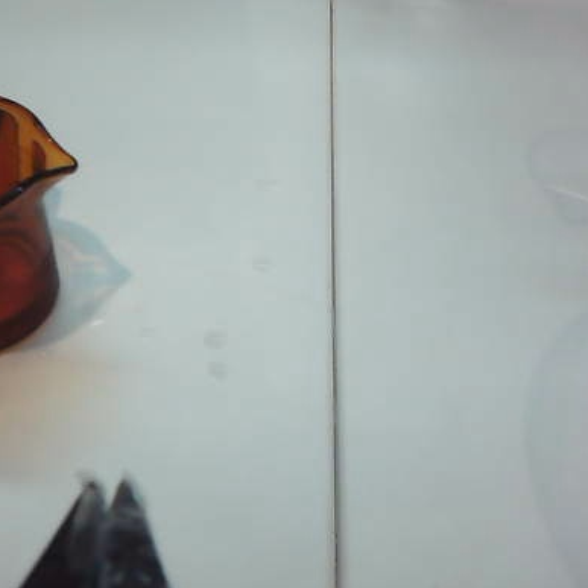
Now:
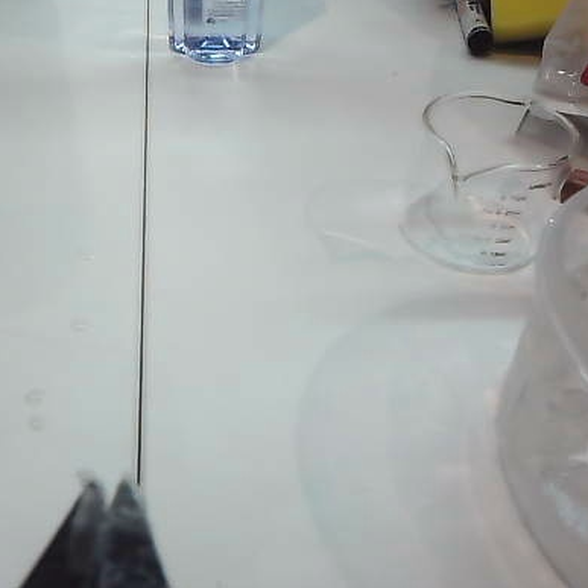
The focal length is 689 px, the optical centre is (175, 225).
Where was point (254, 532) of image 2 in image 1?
[477, 538]
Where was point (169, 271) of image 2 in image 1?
[363, 214]
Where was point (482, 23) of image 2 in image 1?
out of view
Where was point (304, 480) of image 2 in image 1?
[537, 485]
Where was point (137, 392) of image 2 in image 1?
[330, 351]
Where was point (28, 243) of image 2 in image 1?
[202, 166]
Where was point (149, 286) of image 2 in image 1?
[340, 229]
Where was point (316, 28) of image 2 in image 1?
out of view
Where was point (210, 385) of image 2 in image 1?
[417, 354]
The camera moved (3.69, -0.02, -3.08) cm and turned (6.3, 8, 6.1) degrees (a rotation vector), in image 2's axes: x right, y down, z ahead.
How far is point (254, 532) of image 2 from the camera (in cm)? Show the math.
In image 1: (477, 538)
Lens distortion: small
Corrected for the turn = (477, 538) rotated by (-6.3, -8, -6.1) degrees = (416, 585)
Parallax in x = 416 - 254 = 162 px
Pixels from centre = 416 - 175 = 241 px
Depth = (focal length × move right - pixels from centre × move ahead) / parallax = (689 × 3.69 - 241 × (-3.08)) / 162 = (2542.41 - (-742.28)) / 162 = 3284.69 / 162 = 20.3 cm
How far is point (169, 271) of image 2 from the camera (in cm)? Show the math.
In image 1: (363, 214)
Lens distortion: small
Corrected for the turn = (363, 214) rotated by (-6.3, -8, -6.1) degrees = (265, 275)
Parallax in x = 265 - 169 = 96 px
Pixels from centre = 265 - 175 = 90 px
Depth = (focal length × move right - pixels from centre × move ahead) / parallax = (689 × 3.69 - 90 × (-3.08)) / 96 = (2542.41 - (-277.2)) / 96 = 2819.61 / 96 = 29.4 cm
